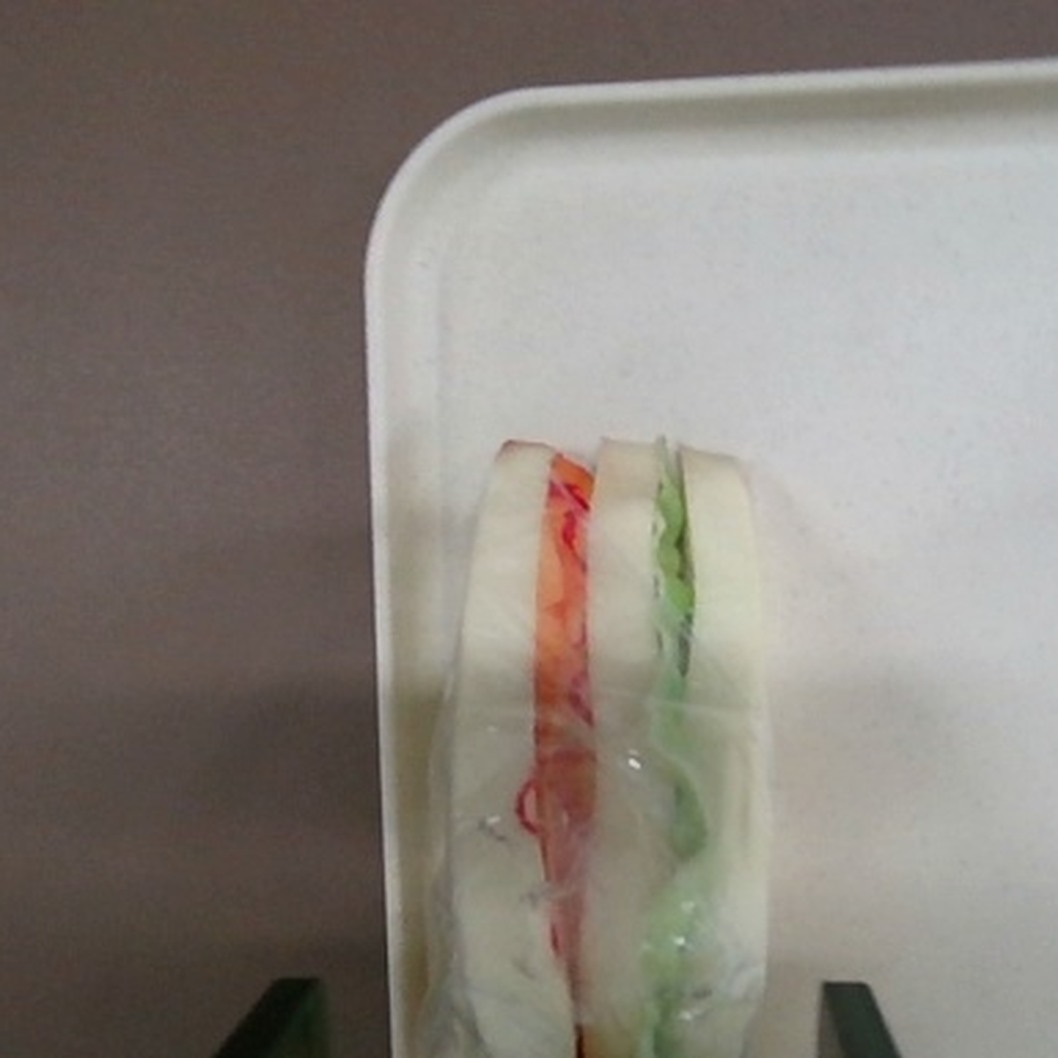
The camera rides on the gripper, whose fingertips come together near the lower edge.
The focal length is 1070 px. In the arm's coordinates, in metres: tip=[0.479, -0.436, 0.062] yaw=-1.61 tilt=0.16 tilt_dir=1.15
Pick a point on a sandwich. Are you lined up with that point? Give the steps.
Sandwich: pixel (597, 935)
Going straight down, the gripper lands at: (579, 1015)
Error right in the picture ≈ 0.005 m
Error up in the picture ≈ 0.018 m
Picture right, in the arm's axes = (cos(yaw), sin(yaw)) = (cos(-1.61), sin(-1.61)) = (-0.039, -0.999)
Picture up, in the arm's axes = (-sin(yaw), cos(yaw)) = (0.999, -0.039)
Move = error right × picture right + error up × picture up = 0.005 × (-0.039, -0.999) + 0.018 × (0.999, -0.039) = (0.018, -0.006) m
New position = tip + move = (0.479, -0.436) + (0.018, -0.006) = (0.497, -0.442) m
Length of the move = √(0.018² + (-0.006)²) = 0.019 m
Lined up (within 0.02 m)? 0.019 < 0.02, so yes
